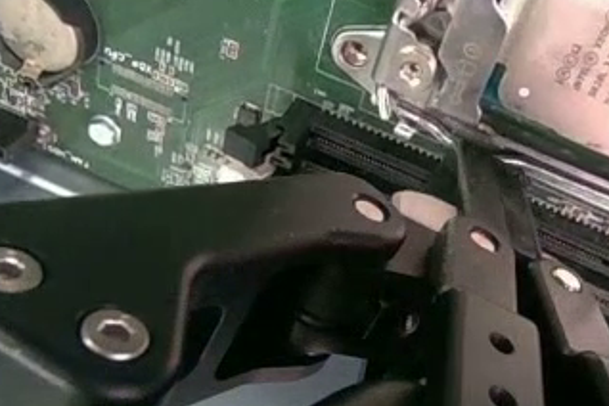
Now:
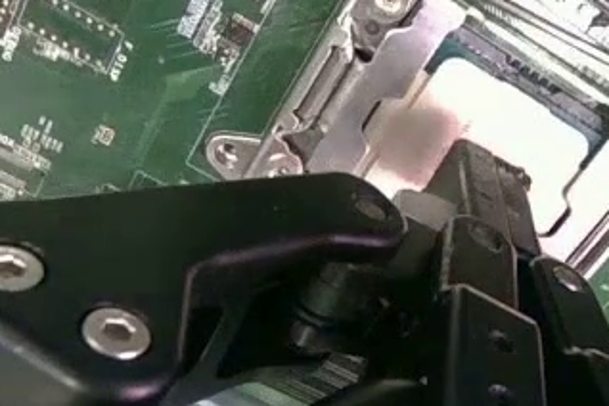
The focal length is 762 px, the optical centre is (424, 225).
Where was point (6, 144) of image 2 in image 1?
[145, 71]
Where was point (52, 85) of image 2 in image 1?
[169, 0]
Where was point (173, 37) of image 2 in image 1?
out of view
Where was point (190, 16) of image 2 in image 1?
out of view
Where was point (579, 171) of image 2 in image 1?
out of view
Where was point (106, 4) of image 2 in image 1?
out of view
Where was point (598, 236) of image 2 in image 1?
out of view
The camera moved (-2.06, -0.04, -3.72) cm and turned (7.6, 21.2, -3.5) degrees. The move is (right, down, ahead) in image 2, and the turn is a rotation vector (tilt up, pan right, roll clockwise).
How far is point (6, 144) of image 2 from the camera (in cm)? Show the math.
Match in image 1: (145, 71)
Lens distortion: small
With the camera's turn undone = (145, 71) rotated by (-7.6, -21.2, 3.5) degrees = (-223, 121)
Shift in x = -223 − 6 = -229 px
Pixels from centre = -223 − 424 = -647 px
Depth = (focal length × move right − pixels from centre × move ahead) ÷ shift = (762 × (-2.06) − (-647) × (-3.72)) ÷ (-229) = (-1569.72 − 2406.84) ÷ (-229) = -3976.56 ÷ (-229) = 17.4 cm
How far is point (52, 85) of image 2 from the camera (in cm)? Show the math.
Match in image 1: (169, 0)
Lens distortion: small
With the camera's turn undone = (169, 0) rotated by (-7.6, -21.2, 3.5) degrees = (-175, 43)
Shift in x = -175 − 52 = -227 px
Pixels from centre = -175 − 424 = -599 px
Depth = (focal length × move right − pixels from centre × move ahead) ÷ shift = (762 × (-2.06) − (-599) × (-3.72)) ÷ (-227) = (-1569.72 − 2228.28) ÷ (-227) = -3798 ÷ (-227) = 16.7 cm
